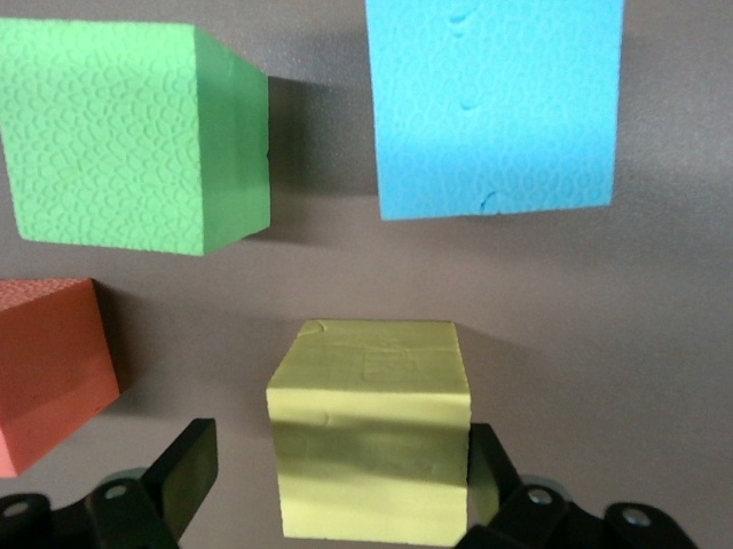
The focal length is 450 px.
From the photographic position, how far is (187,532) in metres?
0.241

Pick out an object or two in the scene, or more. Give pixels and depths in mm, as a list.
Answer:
- green block [126,132]: 122 mm
- light blue block [493,103]: 108 mm
- orange block [46,366]: 178 mm
- yellow block [372,440]: 140 mm

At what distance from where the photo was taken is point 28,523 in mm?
94

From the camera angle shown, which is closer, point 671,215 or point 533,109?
point 533,109

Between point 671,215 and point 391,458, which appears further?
point 671,215

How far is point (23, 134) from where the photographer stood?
0.125m

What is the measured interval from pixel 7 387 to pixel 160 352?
0.059 meters

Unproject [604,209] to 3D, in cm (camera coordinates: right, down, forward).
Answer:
(9.0, -2.7, 16.9)

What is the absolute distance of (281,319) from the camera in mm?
198

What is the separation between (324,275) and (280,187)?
0.134 feet

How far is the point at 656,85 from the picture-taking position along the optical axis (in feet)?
0.510

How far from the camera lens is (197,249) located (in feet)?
0.423

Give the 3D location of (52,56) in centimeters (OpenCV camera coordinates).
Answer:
(-8.6, -6.0, 11.9)

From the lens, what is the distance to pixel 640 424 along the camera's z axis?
0.634 ft

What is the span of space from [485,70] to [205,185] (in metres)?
0.081

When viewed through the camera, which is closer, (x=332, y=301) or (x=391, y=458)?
(x=391, y=458)

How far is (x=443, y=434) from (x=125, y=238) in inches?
4.44

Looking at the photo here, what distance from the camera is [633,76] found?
0.156 meters
